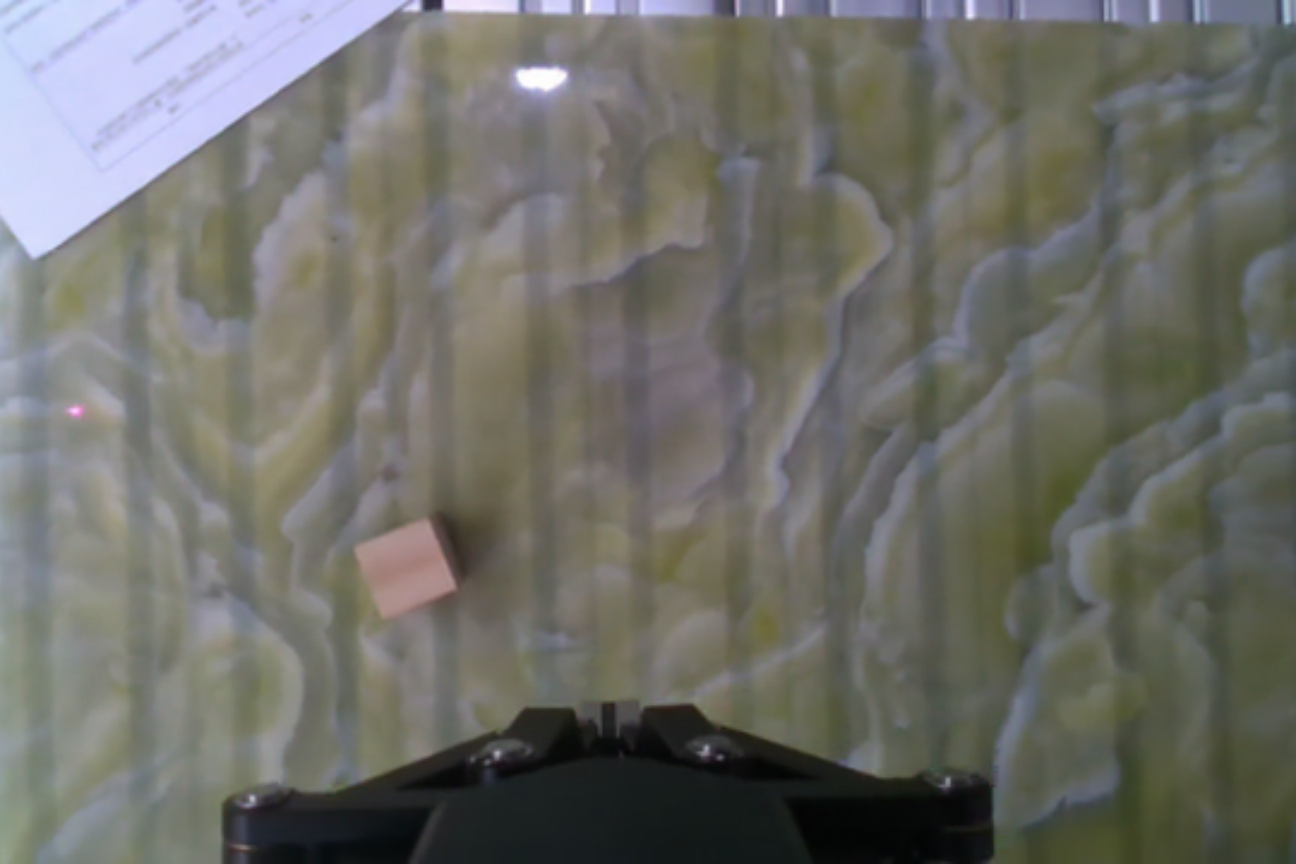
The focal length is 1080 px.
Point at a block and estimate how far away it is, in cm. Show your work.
Position in the image: (409, 567)
Endpoints: (367, 585), (449, 550)
Apparent size = √((449 - 367)² + (585 - 550)²) = 89 px
Physical size ≈ 3.3 cm
Depth = focal length × physical size / apparent size = 1080 × 3.3 / 89 = 40.0 cm
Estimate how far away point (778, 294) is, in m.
0.448
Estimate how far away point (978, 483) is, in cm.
45.1
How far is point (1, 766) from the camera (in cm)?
42.9
